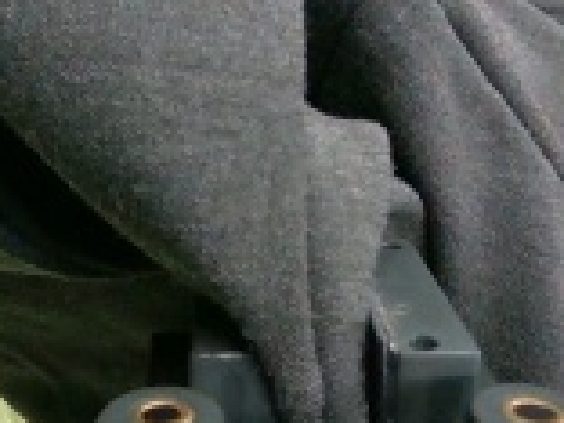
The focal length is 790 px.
[INFO] point (x=460, y=135) depth (centimetres): 12.3
[INFO] distance camera to point (x=95, y=121) (centimetres): 7.5
[INFO] point (x=439, y=251) depth (from camera) (centimetres): 11.9
[INFO] viewer distance to point (x=450, y=106) (centimetres): 12.2
[INFO] point (x=63, y=110) observed depth (centimetres): 7.4
[INFO] point (x=171, y=413) z-depth (centimetres): 7.3
[INFO] sensor-to-point (x=421, y=171) distance (centimetres): 12.1
